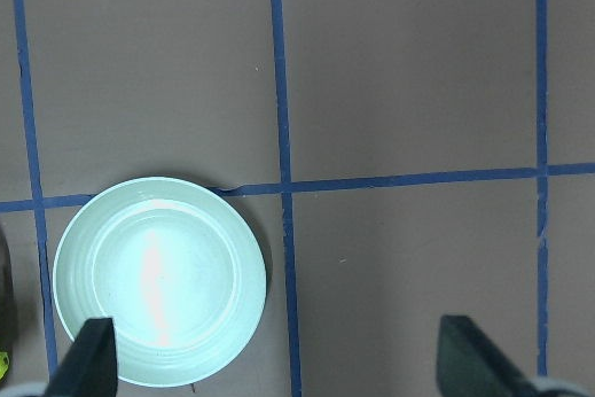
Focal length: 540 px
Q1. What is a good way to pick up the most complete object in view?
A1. Grip it gently by the rim

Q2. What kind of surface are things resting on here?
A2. It is a flat grey surface divided into a grid by blue lines.

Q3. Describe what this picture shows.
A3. A pale, round, empty plate sits on a grey surface with blue grid lines, with dark gripper tips at the bottom and part of a dark object at the left edge.

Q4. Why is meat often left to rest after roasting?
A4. To help it keep its juices

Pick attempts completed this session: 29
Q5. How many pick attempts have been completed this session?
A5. 29 pick attempts

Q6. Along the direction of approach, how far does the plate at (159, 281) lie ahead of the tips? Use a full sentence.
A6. Only counting the approach direction, the plate at (159, 281) is forward of the fingertip plane by 337mm.

